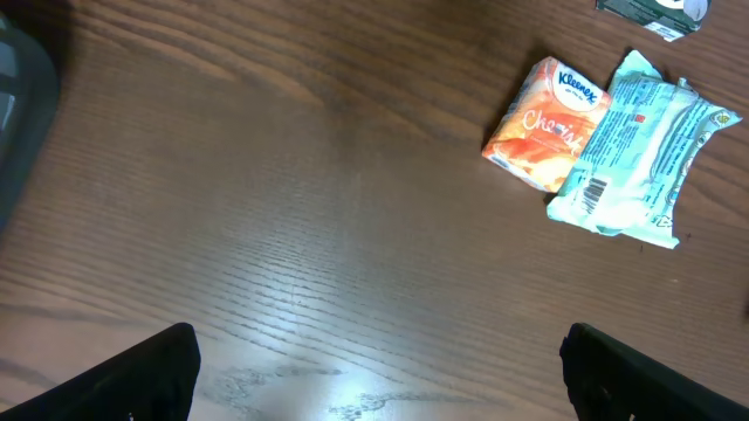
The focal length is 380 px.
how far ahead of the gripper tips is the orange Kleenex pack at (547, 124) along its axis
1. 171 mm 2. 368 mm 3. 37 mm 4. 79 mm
1.
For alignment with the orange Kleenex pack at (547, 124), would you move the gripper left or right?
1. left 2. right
2.
